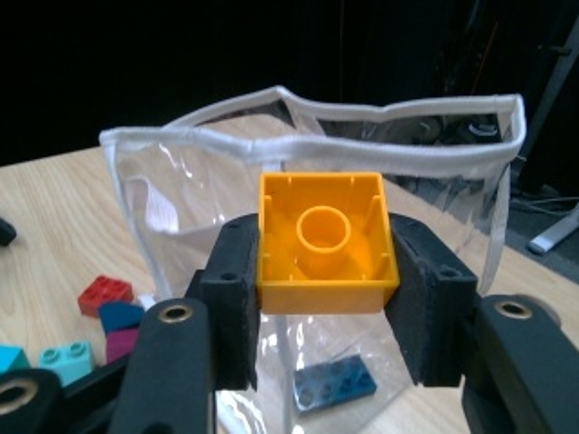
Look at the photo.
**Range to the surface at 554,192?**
195.2 cm

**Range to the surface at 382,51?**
159.0 cm

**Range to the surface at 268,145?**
17.2 cm

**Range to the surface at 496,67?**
190.0 cm

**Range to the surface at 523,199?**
191.4 cm

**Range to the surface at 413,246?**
8.6 cm

